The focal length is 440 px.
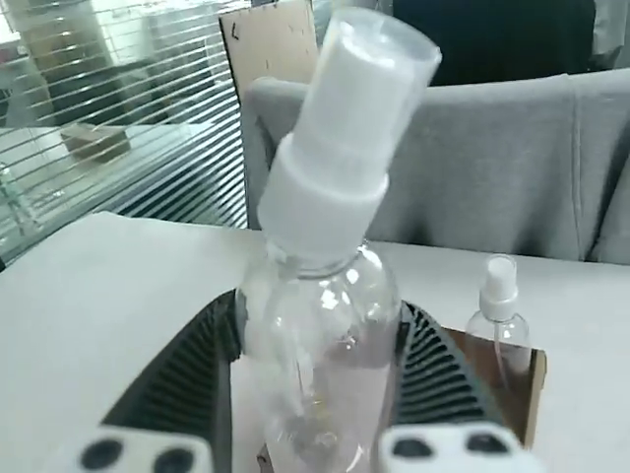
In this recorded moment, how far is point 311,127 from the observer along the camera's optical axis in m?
0.09

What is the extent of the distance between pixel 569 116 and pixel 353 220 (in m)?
0.39

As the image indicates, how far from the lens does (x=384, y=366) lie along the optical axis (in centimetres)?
12.2

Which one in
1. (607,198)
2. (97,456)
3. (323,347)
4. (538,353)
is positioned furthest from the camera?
(607,198)

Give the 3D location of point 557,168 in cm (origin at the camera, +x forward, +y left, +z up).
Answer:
(43.6, -22.9, 6.7)

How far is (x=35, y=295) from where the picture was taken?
0.56 m

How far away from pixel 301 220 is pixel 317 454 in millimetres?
82

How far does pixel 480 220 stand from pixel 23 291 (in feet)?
1.90

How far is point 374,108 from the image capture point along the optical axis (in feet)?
0.26

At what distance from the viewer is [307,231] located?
97 millimetres

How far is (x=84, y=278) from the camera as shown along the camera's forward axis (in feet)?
1.90

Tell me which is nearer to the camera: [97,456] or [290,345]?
[97,456]

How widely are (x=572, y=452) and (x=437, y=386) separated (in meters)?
0.29

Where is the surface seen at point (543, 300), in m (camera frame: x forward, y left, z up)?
(0.437, -0.216, -0.062)

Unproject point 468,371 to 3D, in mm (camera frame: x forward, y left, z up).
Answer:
(97, -31, -29)

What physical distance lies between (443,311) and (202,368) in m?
0.38

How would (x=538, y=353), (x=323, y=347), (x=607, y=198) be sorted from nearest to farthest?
(x=323, y=347)
(x=538, y=353)
(x=607, y=198)

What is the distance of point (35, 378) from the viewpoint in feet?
1.44

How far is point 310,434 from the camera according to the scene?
133mm

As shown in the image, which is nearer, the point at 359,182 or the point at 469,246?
the point at 359,182

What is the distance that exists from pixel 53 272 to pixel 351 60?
0.65 metres

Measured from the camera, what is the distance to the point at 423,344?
0.354 ft

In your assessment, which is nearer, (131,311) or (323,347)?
(323,347)
